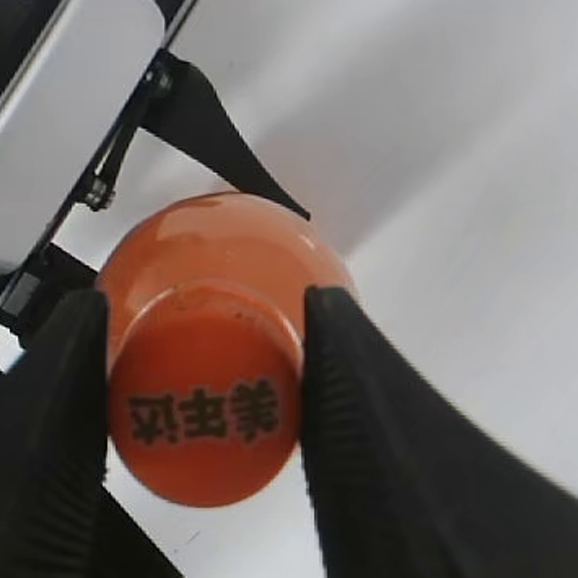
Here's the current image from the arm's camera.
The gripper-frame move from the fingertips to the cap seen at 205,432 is 0.1 cm to the left, 0.6 cm down and 1.1 cm back.
